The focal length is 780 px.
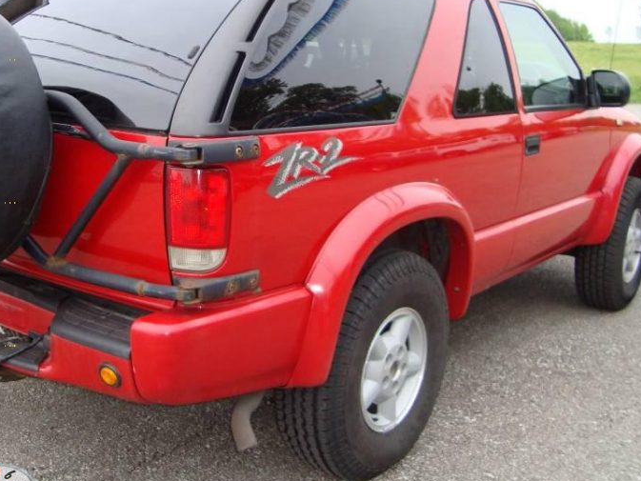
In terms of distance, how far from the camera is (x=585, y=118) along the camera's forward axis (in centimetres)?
432

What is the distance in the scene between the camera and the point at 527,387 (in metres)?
3.90

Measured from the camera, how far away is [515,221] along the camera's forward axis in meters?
3.81

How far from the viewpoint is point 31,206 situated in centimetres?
235

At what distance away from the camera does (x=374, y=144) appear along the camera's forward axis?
2.79 m

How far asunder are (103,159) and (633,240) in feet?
12.3

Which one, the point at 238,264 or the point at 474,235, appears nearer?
the point at 238,264

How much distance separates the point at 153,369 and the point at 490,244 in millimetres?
1874

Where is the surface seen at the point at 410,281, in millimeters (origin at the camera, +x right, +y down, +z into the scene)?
(330, 151, 2933)

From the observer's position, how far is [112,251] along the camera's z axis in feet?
7.91

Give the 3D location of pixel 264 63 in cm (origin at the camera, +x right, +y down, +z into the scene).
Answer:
(-18, -56, 245)

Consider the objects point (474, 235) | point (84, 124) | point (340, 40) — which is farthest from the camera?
point (474, 235)

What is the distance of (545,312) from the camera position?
497 cm

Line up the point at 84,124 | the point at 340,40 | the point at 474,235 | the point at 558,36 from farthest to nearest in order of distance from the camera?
the point at 558,36, the point at 474,235, the point at 340,40, the point at 84,124

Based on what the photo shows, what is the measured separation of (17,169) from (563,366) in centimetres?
301

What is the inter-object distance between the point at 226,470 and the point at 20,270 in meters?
1.10

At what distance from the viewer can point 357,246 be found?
8.67ft

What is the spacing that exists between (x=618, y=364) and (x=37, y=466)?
2.92 meters

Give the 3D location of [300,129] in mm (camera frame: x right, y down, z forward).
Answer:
(-65, -359, 2503)

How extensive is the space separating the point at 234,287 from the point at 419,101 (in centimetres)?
121

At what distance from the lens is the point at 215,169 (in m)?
2.23

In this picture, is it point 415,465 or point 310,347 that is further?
point 415,465

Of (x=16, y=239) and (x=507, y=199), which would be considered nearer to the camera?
(x=16, y=239)
